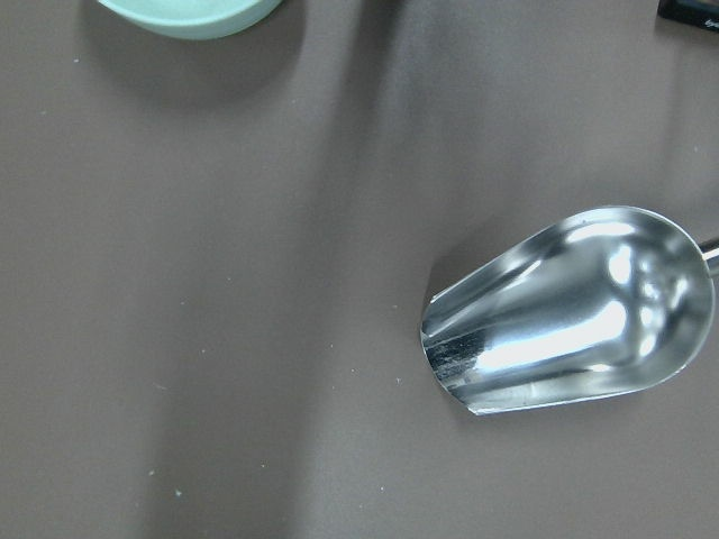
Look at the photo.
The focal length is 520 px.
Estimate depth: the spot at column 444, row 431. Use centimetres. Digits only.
30.5
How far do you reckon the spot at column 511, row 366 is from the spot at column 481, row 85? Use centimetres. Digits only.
16.6
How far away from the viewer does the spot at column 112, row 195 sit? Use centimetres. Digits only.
30.7
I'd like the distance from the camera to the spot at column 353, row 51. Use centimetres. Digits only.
31.1
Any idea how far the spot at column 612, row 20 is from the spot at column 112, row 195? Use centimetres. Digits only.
31.7
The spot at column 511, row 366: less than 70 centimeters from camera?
Yep
